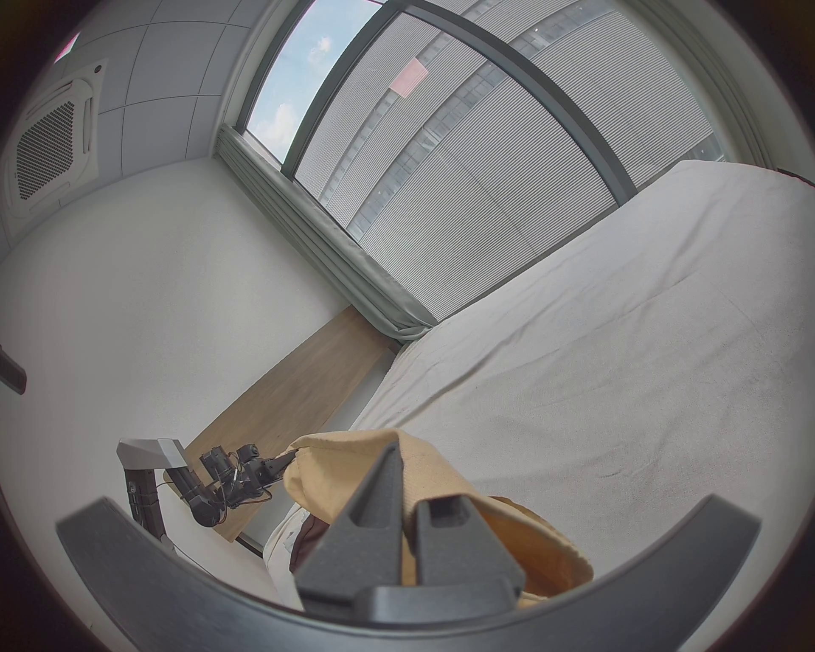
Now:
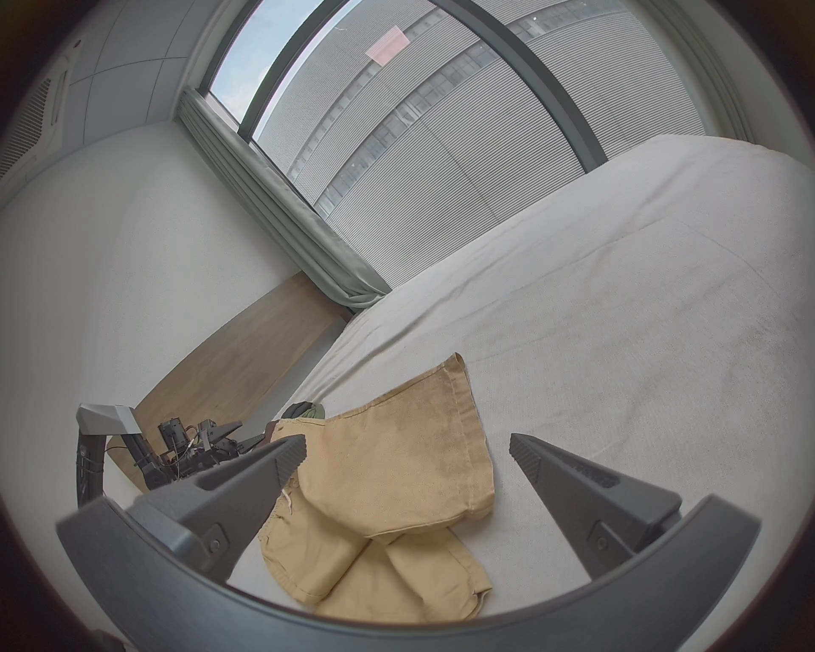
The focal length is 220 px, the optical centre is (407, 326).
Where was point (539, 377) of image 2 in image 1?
[602, 418]
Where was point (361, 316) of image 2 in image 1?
[411, 348]
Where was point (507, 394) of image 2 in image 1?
[579, 431]
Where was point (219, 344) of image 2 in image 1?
[280, 377]
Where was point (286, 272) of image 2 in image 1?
[337, 307]
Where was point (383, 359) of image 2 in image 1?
[455, 397]
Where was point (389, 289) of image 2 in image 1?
[435, 321]
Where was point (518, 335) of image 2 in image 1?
[582, 383]
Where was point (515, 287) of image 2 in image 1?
[573, 337]
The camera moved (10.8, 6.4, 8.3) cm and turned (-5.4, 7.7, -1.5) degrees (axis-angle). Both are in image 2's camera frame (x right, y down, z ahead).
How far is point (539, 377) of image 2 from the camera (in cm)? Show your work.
In image 1: (602, 418)
Lens distortion: too large to triangulate
Depth by eye ≈ 20.9 cm
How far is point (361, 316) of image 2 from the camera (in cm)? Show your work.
In image 1: (411, 348)
Lens distortion: small
Corrected for the turn = (411, 348) rotated by (5.4, -7.7, 1.5) degrees = (381, 327)
Parallax in x = 381 - 361 = 20 px
Pixels from centre = 381 - 407 = -26 px
Depth = (focal length × move right - pixels from centre × move ahead) / parallax = (220 × 10.8 - (-26) × 8.3) / 20 = (2376 - (-215.8)) / 20 = 2591.8 / 20 = 129.6 cm
